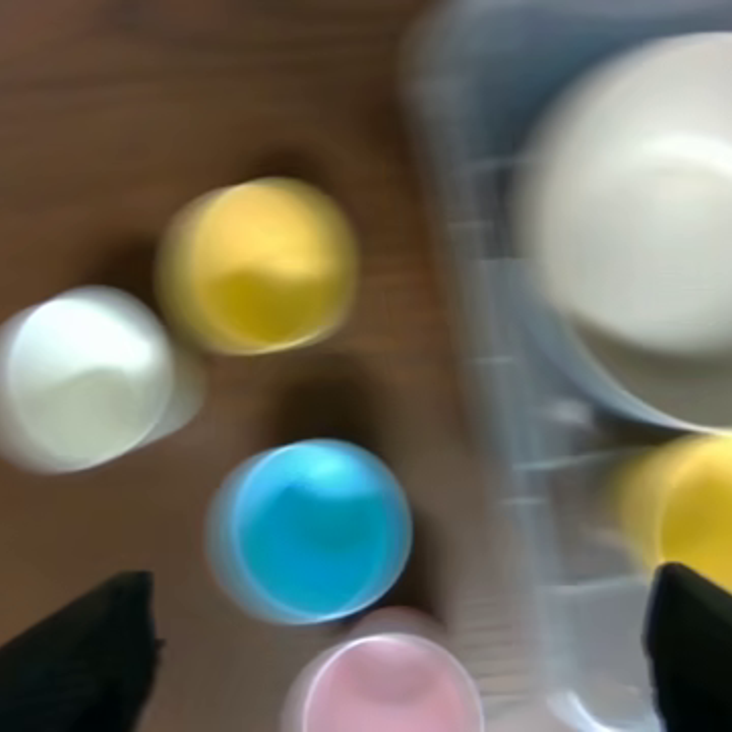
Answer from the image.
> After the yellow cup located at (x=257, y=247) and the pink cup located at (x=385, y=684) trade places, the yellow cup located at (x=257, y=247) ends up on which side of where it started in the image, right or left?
Right.
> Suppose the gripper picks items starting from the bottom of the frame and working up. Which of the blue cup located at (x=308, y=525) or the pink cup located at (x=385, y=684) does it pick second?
The blue cup.
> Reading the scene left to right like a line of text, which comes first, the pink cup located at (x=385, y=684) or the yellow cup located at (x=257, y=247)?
The yellow cup.
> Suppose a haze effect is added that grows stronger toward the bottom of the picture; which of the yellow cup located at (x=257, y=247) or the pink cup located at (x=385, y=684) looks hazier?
The pink cup.
